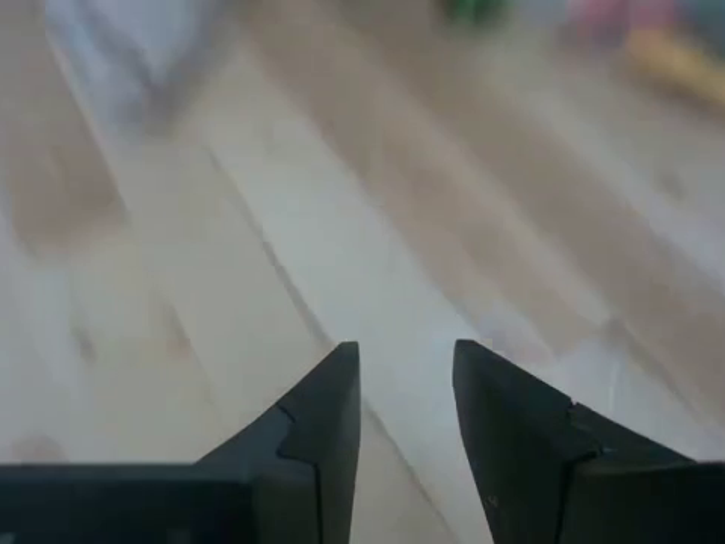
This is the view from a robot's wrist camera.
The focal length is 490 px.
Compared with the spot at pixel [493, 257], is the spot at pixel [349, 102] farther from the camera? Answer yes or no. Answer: Yes
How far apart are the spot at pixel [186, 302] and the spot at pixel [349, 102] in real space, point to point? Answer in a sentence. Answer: The distance from the spot at pixel [186, 302] to the spot at pixel [349, 102] is 11.8 centimeters.
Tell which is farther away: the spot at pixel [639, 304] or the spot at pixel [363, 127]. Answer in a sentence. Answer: Comparing the spot at pixel [639, 304] with the spot at pixel [363, 127], the object at greater depth is the spot at pixel [363, 127].
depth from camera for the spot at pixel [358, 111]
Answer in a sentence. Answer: The depth of the spot at pixel [358, 111] is 22.6 centimeters.
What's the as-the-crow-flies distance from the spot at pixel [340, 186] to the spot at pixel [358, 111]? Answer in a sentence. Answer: In the real scene, the spot at pixel [340, 186] and the spot at pixel [358, 111] are separated by 4.3 centimeters, point to point.
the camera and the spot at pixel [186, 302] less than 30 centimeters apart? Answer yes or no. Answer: Yes
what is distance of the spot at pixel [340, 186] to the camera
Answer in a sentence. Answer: The spot at pixel [340, 186] appears at a camera distance of 20.7 centimeters.
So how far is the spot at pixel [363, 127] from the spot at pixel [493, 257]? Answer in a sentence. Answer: From the spot at pixel [363, 127] to the spot at pixel [493, 257] it is 8.5 centimeters.
